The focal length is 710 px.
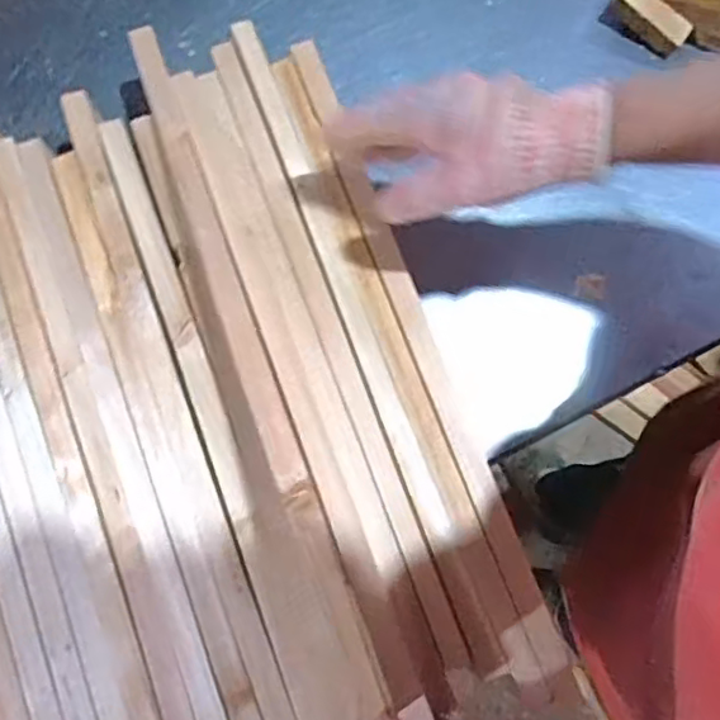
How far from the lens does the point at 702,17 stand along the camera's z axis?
60.9 centimetres

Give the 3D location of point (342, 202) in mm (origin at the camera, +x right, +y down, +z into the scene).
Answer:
(-13, -116, 522)

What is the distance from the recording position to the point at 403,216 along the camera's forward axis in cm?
44.1

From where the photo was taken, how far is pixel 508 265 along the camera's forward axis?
0.581 metres

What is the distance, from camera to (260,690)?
17.47 inches

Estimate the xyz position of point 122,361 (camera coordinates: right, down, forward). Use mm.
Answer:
(-166, 1, 494)

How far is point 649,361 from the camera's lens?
566 millimetres

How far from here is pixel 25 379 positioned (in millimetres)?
491

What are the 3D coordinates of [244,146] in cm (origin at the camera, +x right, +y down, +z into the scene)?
(-8.6, -15.9, 52.7)

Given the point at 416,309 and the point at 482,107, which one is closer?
the point at 482,107

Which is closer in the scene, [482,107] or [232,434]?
[482,107]

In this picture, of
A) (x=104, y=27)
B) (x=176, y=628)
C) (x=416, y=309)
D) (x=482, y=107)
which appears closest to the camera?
(x=482, y=107)

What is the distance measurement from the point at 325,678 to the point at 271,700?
0.035 metres

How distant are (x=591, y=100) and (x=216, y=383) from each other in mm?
297

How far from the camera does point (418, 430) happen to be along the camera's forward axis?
0.490 meters

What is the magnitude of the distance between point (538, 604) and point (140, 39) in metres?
0.506

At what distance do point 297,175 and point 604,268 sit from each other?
0.851 ft

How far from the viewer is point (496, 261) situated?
582mm

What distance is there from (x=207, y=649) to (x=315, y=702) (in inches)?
2.99

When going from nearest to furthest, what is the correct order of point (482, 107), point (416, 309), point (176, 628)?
point (482, 107)
point (176, 628)
point (416, 309)

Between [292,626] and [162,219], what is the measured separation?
11.74 inches

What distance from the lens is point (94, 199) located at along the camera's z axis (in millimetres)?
517

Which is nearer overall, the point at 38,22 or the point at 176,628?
the point at 176,628
